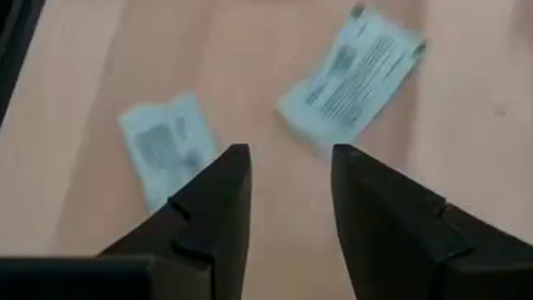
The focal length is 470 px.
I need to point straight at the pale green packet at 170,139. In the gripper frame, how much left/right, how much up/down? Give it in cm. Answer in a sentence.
The in-plane displacement from the gripper axis to the pale green packet at 170,139 amounts to 4.2 cm to the left and 3.7 cm down.
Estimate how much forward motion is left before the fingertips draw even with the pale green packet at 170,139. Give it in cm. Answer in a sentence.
In the pointing direction, the distance still to close between the jaws and the pale green packet at 170,139 is 8.2 cm.
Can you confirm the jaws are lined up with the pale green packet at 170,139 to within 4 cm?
nope
